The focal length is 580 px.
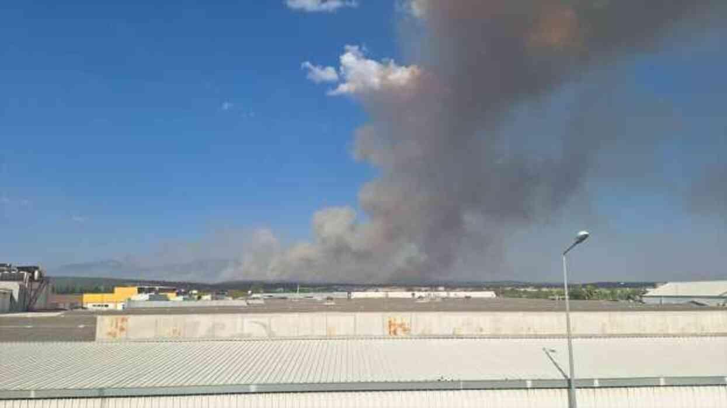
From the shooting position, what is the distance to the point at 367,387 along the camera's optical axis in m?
29.7

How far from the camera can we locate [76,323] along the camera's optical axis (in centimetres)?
5775

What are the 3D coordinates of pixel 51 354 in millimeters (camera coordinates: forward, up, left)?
(38062, -9921, 20535)

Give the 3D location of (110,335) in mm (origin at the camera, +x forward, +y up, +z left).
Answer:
(43188, -9861, 18893)

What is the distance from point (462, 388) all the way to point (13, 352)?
99.2 feet

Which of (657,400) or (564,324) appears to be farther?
(564,324)

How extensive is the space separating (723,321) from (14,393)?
160 ft

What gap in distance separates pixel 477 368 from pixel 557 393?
4660mm

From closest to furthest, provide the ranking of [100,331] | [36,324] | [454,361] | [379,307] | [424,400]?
[424,400], [454,361], [100,331], [36,324], [379,307]

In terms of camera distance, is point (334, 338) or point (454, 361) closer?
point (454, 361)

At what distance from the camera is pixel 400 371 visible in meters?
32.5

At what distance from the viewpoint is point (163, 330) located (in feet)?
143

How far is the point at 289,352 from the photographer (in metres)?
38.4

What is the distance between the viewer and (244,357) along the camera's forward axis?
36.8 metres

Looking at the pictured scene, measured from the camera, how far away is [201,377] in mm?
30859

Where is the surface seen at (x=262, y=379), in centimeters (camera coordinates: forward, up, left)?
(3033, -922, 530)

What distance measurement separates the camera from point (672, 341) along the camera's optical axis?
43156mm

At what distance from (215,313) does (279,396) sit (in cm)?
2036

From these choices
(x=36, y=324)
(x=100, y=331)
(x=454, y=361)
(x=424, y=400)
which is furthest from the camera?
(x=36, y=324)

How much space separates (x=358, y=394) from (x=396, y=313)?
51.1ft

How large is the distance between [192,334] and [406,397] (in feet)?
67.2

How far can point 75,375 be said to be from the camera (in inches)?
1239

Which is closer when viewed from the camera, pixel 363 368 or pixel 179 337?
pixel 363 368
